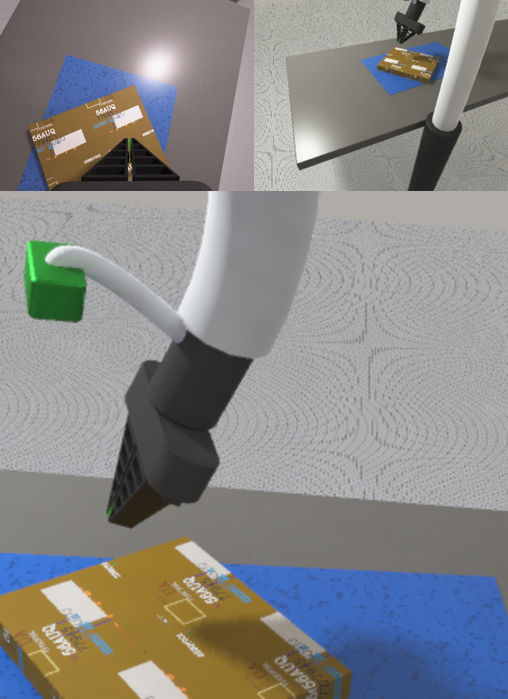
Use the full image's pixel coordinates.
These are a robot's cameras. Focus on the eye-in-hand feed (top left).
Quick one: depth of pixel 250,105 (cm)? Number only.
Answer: 120.5
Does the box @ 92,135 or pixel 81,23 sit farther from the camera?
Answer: pixel 81,23
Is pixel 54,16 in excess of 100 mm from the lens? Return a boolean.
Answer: True
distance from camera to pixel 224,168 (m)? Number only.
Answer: 1.086
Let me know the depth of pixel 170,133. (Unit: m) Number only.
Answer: 0.245
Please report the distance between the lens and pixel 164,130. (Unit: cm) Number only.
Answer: 24.4
